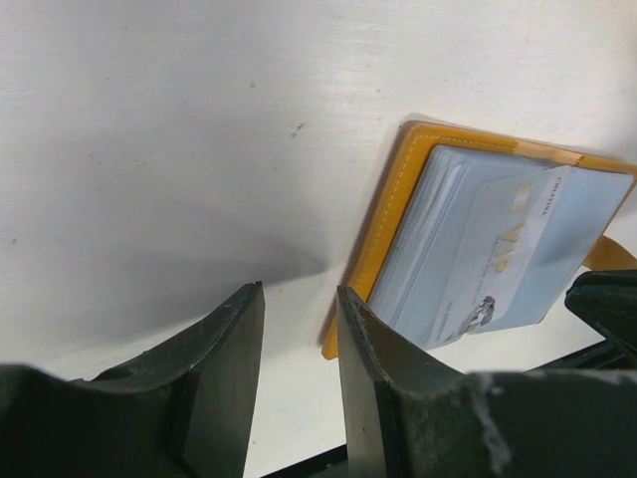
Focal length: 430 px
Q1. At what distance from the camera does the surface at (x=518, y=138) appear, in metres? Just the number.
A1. 0.170

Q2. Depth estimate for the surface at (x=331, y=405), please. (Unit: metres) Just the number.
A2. 0.222

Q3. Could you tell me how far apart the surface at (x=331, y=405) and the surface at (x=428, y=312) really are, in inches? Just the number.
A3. 3.0

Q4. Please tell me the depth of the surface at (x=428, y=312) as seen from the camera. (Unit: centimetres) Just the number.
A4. 18.7

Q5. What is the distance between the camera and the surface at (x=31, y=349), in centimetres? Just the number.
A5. 12.5

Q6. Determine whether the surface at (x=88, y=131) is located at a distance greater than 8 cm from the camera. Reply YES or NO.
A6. YES

